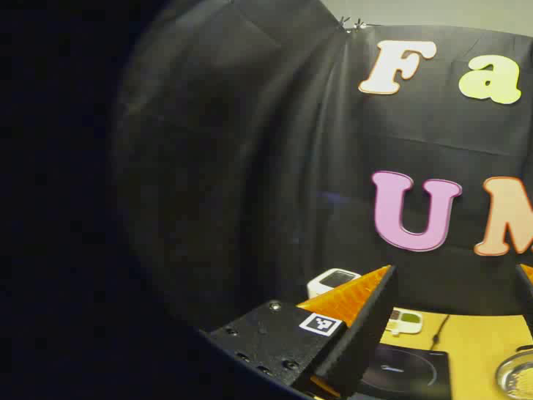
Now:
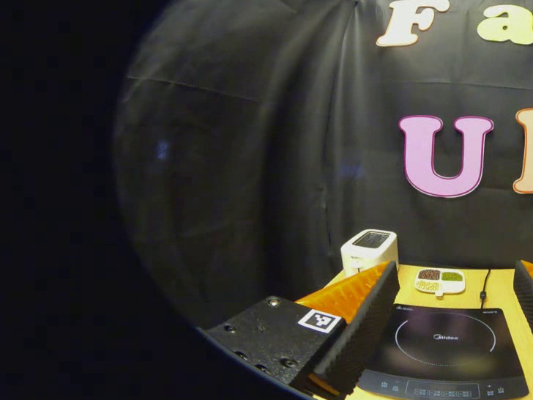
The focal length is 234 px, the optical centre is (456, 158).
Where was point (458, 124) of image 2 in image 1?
[427, 185]
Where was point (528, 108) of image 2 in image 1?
[497, 177]
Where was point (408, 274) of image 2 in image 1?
hidden
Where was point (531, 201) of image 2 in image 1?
[493, 262]
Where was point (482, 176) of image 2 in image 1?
[446, 236]
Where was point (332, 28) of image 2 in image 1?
[319, 64]
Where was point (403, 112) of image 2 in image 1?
[377, 166]
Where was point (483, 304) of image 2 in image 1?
[433, 346]
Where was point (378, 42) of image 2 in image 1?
[360, 87]
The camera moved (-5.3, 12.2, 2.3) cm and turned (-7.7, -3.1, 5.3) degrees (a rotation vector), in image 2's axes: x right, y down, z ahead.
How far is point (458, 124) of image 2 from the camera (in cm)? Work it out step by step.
In image 1: (427, 185)
Lens distortion: too large to triangulate
Depth by eye ≈ 72.6 cm
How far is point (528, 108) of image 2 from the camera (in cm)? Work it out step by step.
In image 1: (497, 177)
Lens distortion: too large to triangulate
Depth by eye ≈ 71.8 cm
